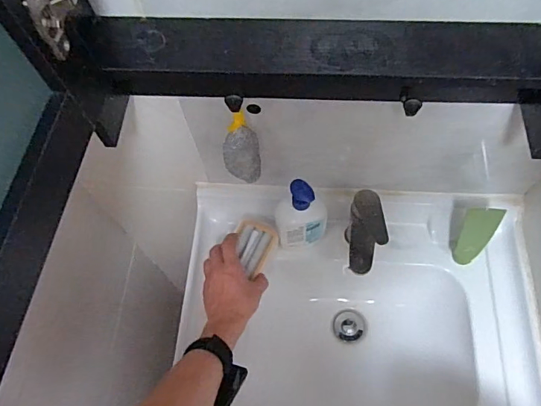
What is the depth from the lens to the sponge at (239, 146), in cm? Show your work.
Edge pixels: (242, 110), (250, 183)
Physical size across the line of sight ≈ 10.7 cm
Apparent size = √((250 - 242)² + (183 - 110)²) = 73 px
Focal length ≈ 440 px
Distance = focal length × physical size / apparent size = 440 × 10.7 / 73 = 64.5 cm
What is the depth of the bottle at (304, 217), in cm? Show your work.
Edge pixels: (299, 178), (299, 247)
Physical size across the line of sight ≈ 12.0 cm
Apparent size = 247 - 178 = 69 px
Distance = focal length × physical size / apparent size = 440 × 12.0 / 69 = 76.5 cm
